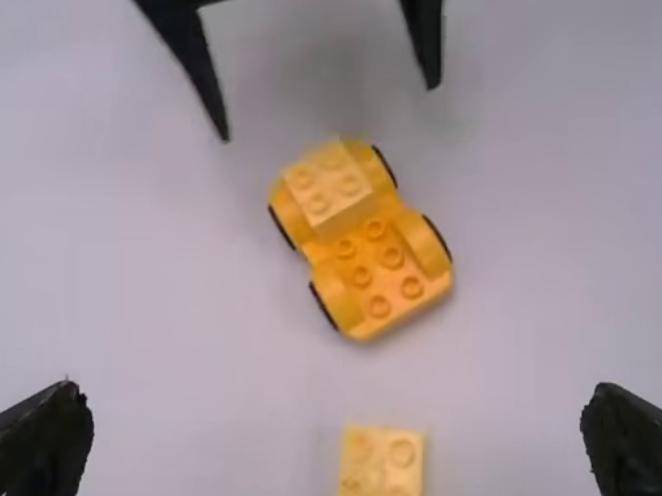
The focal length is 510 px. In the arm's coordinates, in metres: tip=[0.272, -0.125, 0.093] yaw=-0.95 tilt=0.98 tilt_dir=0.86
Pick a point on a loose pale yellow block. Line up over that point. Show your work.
Loose pale yellow block: pixel (380, 483)
Where the gripper would land: (437, 456)
Offset right in the image ≈ -0.019 m
Offset up in the image ≈ -0.010 m
Image right, in the arm's axes = (cos(yaw), sin(yaw)) = (cos(-0.95), sin(-0.95)) = (0.582, -0.813)
Image up, in the arm's axes = (-sin(yaw), cos(yaw)) = (0.813, 0.582)
Move = offset right * image right + offset up * image up = -0.019 * (0.582, -0.813) + (-0.010) * (0.813, 0.582) = (-0.019, 0.010) m
Goal = tip + move = (0.272, -0.125) + (-0.019, 0.010) = (0.253, -0.115) m
Distance to move = sqrt((-0.019)^2 + 0.010^2) = 0.021 m
Lined up to begin with (within 0.02 m)? 0.021 >= 0.02, so no
